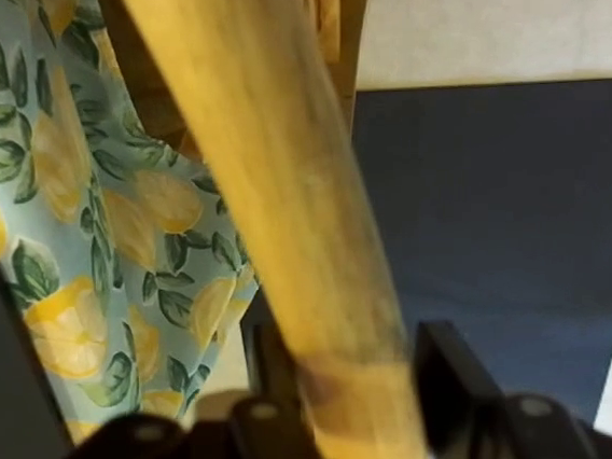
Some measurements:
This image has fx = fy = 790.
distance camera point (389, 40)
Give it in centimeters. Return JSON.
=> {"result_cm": 117.7}
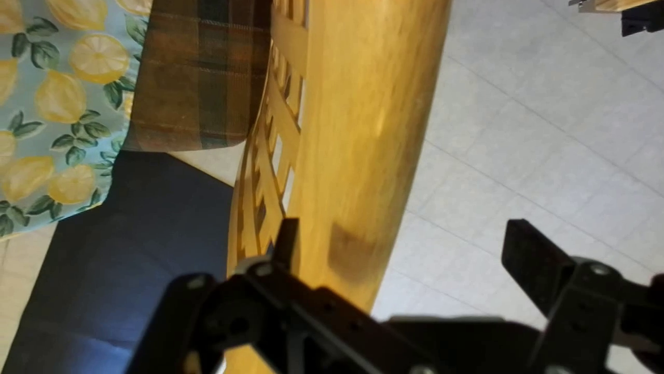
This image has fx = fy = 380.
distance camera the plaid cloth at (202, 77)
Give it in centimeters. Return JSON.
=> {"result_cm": 62.3}
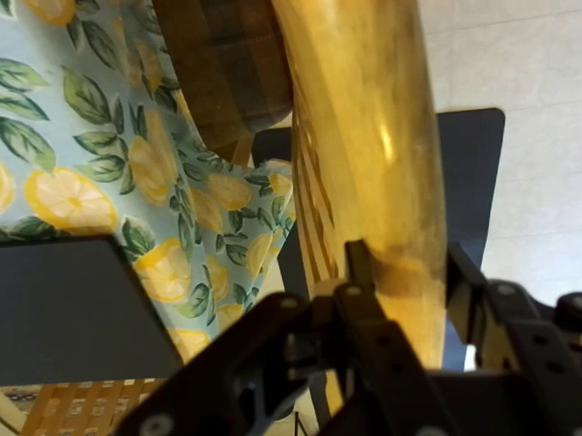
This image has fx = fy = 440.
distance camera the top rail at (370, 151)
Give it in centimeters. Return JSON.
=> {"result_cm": 13.0}
